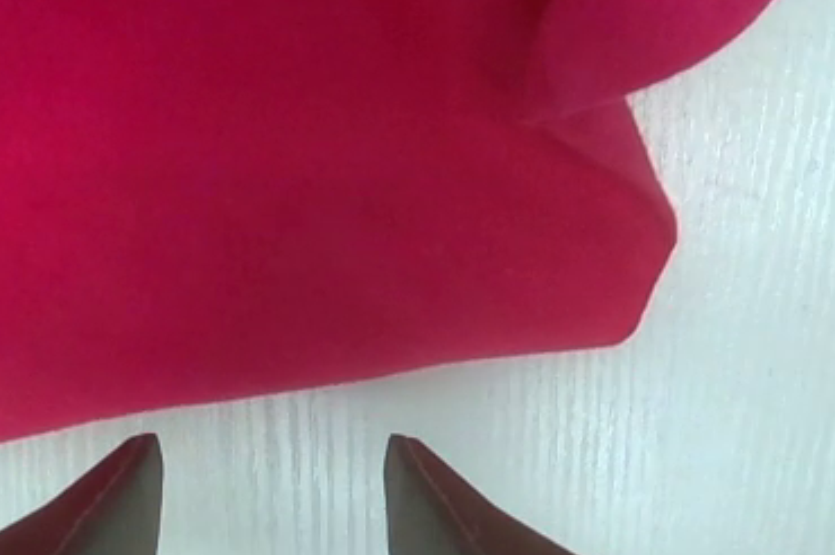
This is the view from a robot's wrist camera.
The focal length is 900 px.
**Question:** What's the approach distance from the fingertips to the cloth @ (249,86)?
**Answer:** 3.0 inches

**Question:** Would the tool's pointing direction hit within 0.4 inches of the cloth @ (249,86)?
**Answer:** No

